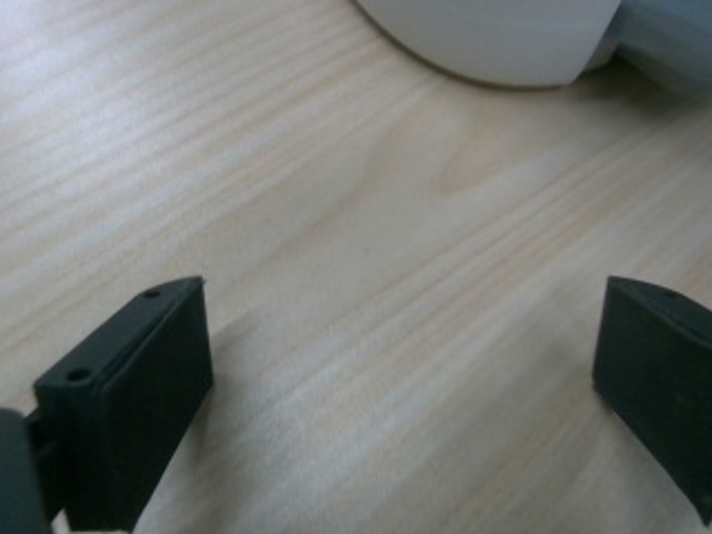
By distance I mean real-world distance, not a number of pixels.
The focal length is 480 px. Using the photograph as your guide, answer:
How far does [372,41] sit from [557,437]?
0.454 feet

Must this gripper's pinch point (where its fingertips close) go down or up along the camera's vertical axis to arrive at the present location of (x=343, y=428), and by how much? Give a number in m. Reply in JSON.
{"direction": "down", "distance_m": 0.029}

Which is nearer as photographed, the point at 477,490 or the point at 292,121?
the point at 477,490

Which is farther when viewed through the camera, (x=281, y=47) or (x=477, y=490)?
(x=281, y=47)

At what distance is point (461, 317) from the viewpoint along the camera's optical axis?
0.12 m

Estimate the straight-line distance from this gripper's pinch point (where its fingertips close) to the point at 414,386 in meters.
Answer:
0.02

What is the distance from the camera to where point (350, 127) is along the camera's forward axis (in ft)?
0.49

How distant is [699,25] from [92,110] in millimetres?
168

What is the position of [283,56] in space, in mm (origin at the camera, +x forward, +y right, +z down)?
(162, -24, -71)

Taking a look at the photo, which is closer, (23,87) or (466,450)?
(466,450)

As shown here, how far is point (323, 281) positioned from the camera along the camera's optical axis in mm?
127

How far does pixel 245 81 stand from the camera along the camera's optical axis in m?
0.16

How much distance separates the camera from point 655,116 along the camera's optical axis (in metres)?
0.16

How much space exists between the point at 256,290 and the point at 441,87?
0.301ft

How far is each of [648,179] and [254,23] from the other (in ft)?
0.46

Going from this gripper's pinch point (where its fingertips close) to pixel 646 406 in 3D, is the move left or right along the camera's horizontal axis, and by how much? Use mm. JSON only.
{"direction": "right", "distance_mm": 38}

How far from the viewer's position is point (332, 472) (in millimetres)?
106

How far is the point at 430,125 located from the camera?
0.15m

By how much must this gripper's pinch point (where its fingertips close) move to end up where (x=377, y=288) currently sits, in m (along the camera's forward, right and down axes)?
(0.013, -0.006, -0.002)

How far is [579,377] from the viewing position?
0.383 feet

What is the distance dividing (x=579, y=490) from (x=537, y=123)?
10.8 centimetres

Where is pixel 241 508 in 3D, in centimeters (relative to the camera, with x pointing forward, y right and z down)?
(10.2, -2.4, 5.1)

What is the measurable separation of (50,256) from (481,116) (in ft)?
0.43

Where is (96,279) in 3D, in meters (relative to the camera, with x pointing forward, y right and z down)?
(0.125, -0.067, 0.003)

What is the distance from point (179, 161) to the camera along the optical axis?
0.472ft
